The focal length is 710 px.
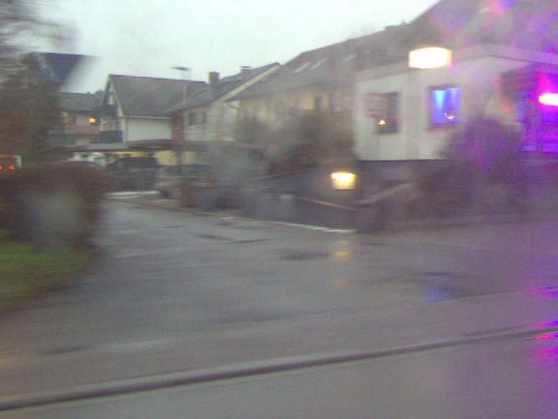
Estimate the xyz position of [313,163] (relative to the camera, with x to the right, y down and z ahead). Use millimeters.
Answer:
(1201, -1483, 23722)

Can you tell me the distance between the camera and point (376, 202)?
15215 mm

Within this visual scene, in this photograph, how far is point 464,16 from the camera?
102 feet

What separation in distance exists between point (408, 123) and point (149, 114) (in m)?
60.4

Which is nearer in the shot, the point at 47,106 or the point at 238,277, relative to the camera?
the point at 238,277

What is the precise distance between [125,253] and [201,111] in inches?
591

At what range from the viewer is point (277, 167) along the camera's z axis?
24.3 metres

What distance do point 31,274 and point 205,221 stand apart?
24.5 ft

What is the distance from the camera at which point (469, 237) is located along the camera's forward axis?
522 inches

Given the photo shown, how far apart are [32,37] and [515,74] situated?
1353 centimetres

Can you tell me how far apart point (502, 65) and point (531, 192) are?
4.29m

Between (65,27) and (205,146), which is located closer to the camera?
(65,27)

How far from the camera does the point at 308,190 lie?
23689 mm

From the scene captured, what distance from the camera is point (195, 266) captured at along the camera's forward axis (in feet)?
31.5

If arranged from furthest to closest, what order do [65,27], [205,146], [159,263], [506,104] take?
[205,146] > [506,104] > [65,27] > [159,263]

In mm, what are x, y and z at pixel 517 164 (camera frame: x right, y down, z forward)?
(6264, -1132, 17904)

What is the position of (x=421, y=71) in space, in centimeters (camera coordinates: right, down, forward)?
(457, -424, 2201)

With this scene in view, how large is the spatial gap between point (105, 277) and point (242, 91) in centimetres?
4619

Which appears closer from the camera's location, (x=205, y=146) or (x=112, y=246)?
(x=112, y=246)

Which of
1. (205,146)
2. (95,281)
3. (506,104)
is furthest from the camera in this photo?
(205,146)

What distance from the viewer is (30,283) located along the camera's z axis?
848 centimetres

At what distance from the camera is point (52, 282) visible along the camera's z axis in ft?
28.3

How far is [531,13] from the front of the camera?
27550 millimetres
